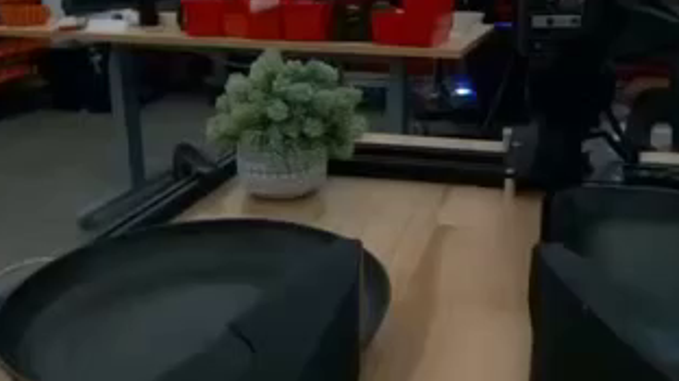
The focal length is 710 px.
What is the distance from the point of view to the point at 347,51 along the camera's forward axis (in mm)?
2060

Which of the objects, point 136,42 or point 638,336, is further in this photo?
point 136,42

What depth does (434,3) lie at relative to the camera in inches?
80.60

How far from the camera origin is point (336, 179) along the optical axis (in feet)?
2.504

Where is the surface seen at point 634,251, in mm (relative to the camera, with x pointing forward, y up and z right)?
(569, -51, 245)

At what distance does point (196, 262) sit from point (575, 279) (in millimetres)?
492

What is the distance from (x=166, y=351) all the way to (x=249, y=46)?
1767mm

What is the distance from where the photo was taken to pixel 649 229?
610 millimetres

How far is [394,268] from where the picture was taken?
0.563m

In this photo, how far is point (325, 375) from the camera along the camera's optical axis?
0.075 m

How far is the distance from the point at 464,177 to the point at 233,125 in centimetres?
24.9

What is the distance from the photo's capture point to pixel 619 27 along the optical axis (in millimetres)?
537

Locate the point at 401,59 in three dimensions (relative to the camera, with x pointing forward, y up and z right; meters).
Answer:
(2.057, 0.385, 0.186)

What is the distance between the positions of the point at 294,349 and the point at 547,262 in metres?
0.042

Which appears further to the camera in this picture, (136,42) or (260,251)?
(136,42)

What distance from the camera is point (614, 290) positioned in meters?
0.085

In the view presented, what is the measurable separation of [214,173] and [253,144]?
2.56 inches

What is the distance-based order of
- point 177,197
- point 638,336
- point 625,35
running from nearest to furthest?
point 638,336, point 625,35, point 177,197

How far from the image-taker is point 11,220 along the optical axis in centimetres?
268.8

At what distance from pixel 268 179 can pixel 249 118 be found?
0.064 metres

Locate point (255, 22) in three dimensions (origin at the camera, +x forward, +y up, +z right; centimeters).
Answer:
(218.3, 51.8, -25.5)

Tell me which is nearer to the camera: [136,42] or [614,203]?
[614,203]

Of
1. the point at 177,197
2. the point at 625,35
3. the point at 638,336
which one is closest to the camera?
the point at 638,336
